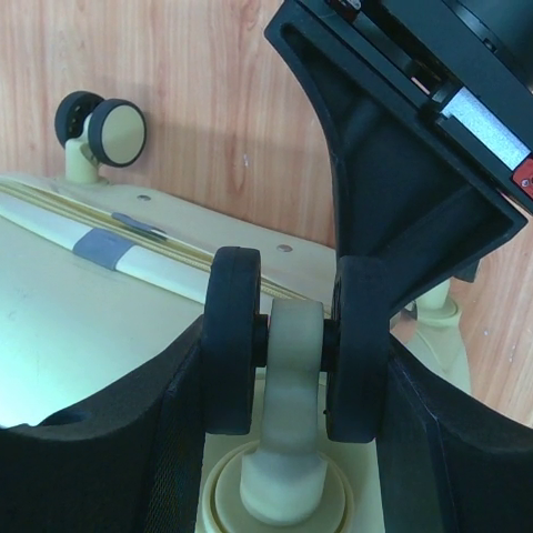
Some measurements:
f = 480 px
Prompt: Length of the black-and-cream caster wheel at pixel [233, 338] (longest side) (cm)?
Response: 4.7 centimetres.

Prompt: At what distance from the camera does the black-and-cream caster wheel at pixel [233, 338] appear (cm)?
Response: 11.2 centimetres.

